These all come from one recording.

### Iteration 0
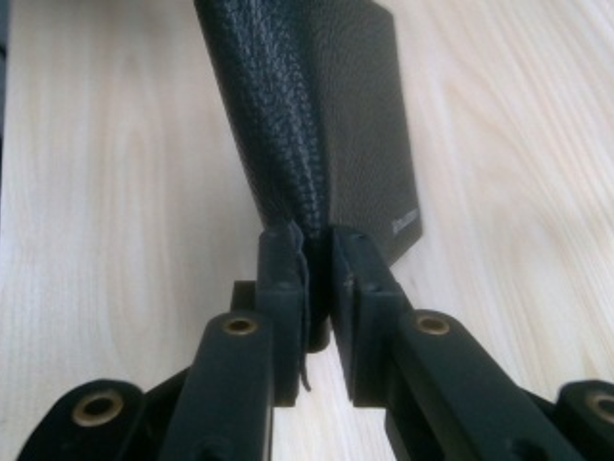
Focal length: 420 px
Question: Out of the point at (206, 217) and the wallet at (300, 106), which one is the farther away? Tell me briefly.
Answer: The point at (206, 217) is further.

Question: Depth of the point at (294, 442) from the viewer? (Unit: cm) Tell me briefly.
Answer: Somewhere near 17.1 cm.

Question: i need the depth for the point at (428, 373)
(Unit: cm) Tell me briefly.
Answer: Depth: 6.1 cm.

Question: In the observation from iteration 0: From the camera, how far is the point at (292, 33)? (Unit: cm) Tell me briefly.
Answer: Looks like 10.0 cm.


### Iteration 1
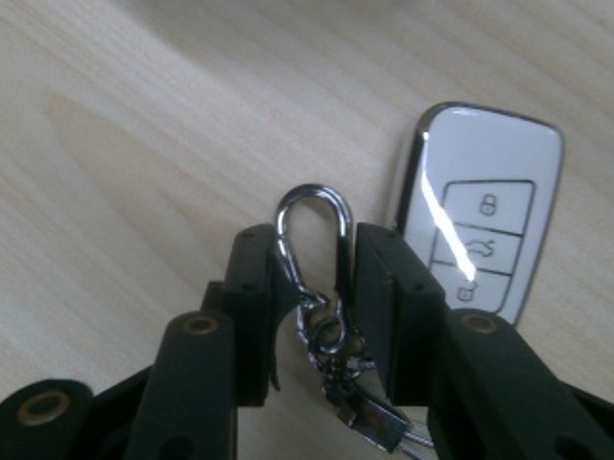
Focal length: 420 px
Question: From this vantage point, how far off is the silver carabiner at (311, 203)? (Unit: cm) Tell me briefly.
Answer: That's 12.8 cm.


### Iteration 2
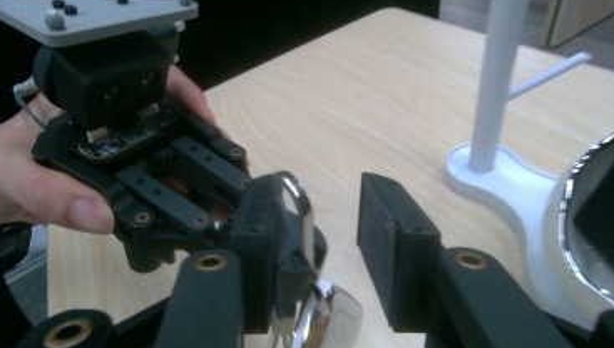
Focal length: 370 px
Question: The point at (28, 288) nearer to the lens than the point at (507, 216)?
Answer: No.

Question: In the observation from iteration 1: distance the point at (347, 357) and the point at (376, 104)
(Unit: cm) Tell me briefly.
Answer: Around 7.6 cm, point to point.

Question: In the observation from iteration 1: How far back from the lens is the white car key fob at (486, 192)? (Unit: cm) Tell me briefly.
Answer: 12.3 cm.

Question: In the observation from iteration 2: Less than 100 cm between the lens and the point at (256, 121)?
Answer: Yes.

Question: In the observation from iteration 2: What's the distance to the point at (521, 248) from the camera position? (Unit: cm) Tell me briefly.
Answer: Depth: 26.8 cm.

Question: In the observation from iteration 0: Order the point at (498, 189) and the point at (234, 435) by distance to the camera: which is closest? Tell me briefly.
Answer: I'd say the point at (234, 435).

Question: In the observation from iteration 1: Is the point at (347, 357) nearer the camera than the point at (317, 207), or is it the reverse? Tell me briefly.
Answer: The point at (347, 357).

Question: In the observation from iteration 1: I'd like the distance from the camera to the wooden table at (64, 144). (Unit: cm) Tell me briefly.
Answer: About 12.1 cm from the camera.

